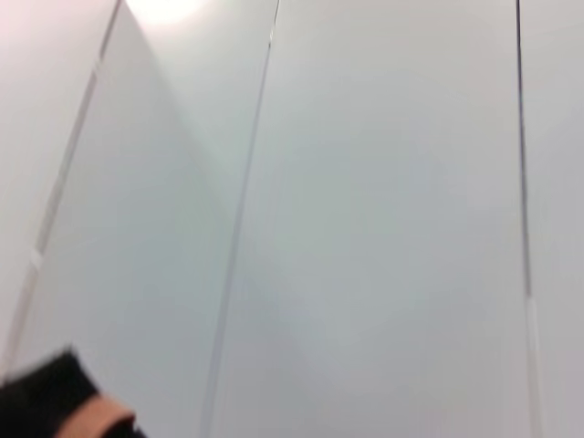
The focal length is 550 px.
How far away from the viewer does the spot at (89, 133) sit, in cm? It's 100.1 cm away.
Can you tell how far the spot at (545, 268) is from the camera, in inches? I'd estimate 24.1 in.
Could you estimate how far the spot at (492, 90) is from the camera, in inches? 28.2 in.
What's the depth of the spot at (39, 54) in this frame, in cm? 97.0 cm from the camera.
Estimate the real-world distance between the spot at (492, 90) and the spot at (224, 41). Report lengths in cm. roughly 46.4 cm
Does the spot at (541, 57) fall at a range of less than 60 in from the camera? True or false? True.
